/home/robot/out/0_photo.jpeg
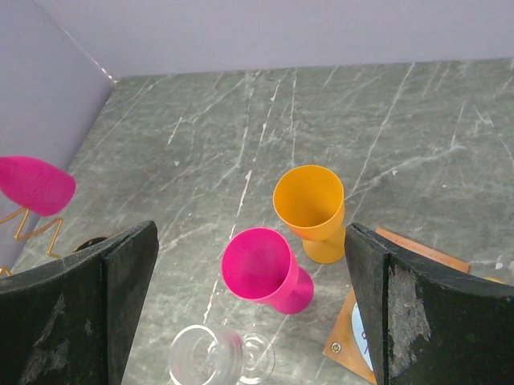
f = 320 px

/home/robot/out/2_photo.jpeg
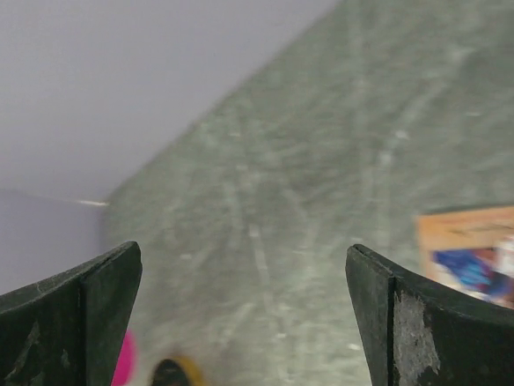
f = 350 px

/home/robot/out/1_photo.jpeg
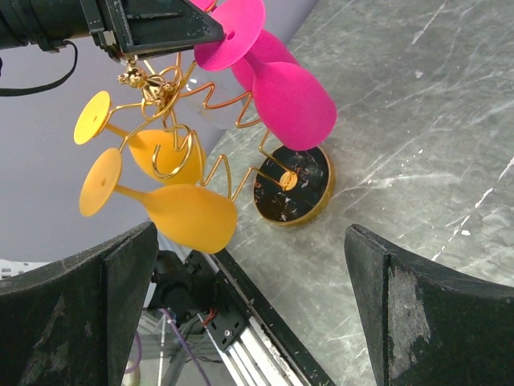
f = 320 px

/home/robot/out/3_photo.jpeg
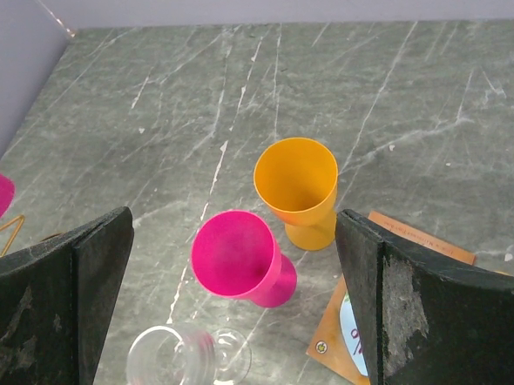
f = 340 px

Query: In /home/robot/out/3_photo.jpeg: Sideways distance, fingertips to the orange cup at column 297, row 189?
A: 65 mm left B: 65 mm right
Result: B: 65 mm right
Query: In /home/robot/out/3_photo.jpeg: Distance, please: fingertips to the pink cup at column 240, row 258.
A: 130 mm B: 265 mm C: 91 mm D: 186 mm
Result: B: 265 mm
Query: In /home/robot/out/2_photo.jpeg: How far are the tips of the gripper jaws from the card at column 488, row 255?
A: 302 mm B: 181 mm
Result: A: 302 mm
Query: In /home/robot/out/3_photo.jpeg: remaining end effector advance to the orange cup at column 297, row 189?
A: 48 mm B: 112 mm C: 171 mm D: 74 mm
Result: C: 171 mm
